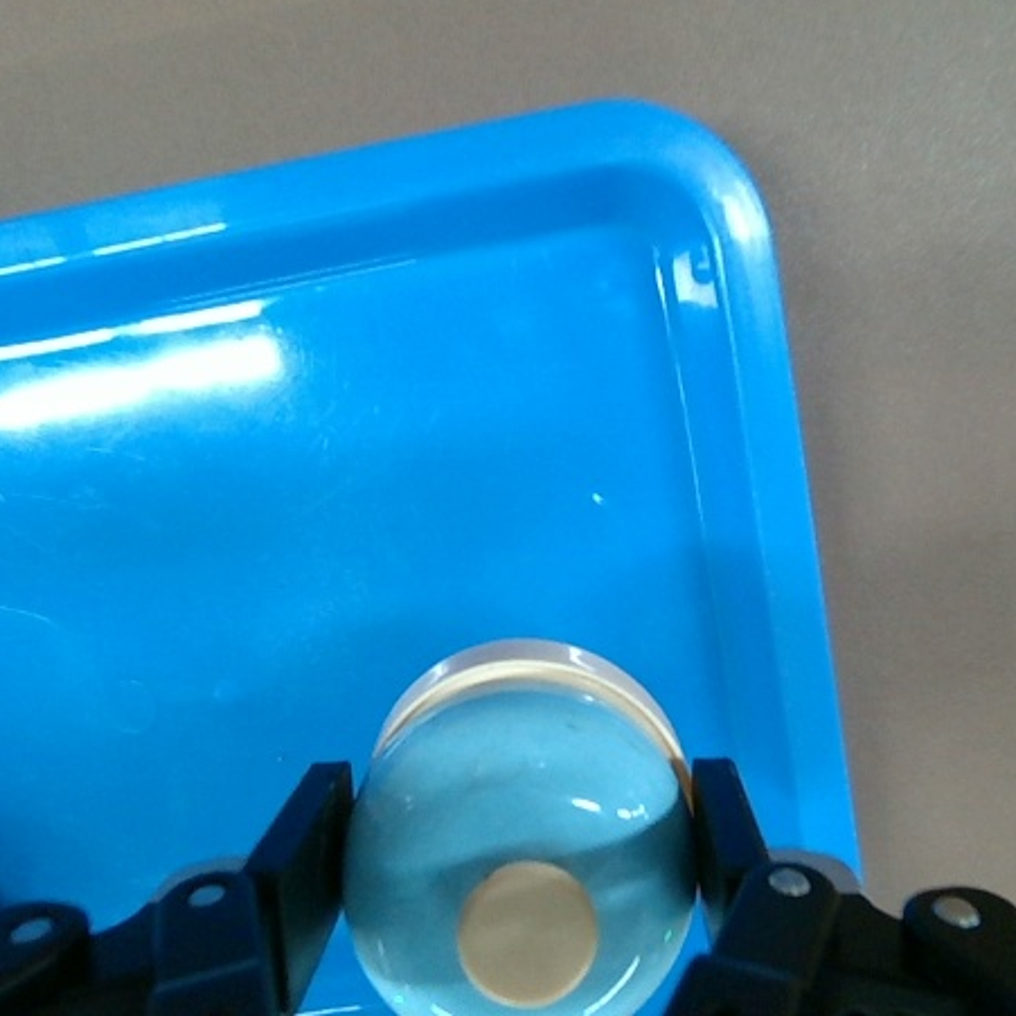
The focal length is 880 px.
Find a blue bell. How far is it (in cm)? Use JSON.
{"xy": [519, 859], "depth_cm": 12.4}
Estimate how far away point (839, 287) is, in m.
0.23
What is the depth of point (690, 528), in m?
0.24
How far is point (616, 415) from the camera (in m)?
0.23
